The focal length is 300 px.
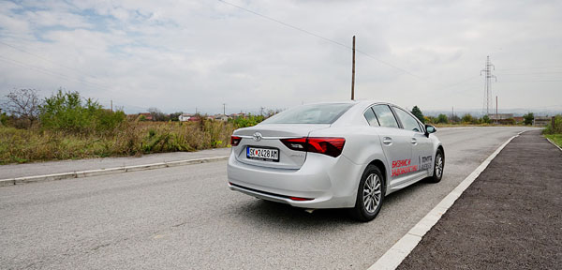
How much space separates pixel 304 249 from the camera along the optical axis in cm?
291

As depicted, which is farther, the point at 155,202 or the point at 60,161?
the point at 60,161

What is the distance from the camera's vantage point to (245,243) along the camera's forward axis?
3.07 meters

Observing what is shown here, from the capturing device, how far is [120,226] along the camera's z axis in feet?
11.8

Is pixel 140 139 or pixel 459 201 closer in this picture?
pixel 459 201

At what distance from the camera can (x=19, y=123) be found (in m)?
14.7

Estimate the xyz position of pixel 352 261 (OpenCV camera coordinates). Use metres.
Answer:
(0.64, 1.13, 2.67)

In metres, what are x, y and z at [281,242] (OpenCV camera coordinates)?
(0.00, 1.12, 3.10)

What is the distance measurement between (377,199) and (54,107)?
15.4 m

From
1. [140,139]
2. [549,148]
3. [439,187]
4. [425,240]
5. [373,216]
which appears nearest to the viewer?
[425,240]

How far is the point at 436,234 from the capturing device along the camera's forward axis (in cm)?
320

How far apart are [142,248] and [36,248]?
107 cm

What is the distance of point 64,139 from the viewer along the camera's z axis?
10.5m

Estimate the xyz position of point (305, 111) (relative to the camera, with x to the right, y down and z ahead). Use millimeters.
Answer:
(368, -354, 4422)

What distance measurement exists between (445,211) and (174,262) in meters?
3.42

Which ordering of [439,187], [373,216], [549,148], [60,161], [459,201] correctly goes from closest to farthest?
[373,216], [459,201], [439,187], [60,161], [549,148]

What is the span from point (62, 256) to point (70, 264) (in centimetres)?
26

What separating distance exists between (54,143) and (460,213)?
1092cm

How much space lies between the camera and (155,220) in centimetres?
379

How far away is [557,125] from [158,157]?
32491mm

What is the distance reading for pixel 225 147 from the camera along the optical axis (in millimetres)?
12953

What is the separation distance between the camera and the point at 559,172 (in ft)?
22.6

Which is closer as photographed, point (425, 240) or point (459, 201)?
point (425, 240)
